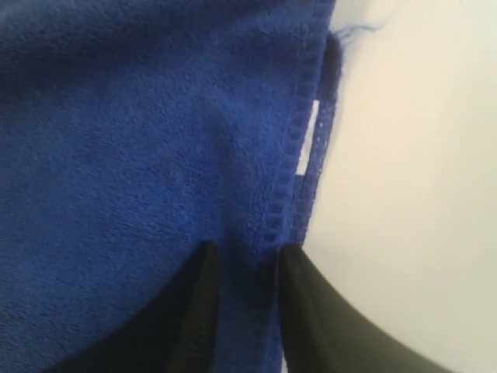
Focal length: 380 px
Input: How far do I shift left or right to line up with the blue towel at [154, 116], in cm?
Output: 3.1 cm to the left
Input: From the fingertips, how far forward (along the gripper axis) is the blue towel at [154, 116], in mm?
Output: 30 mm
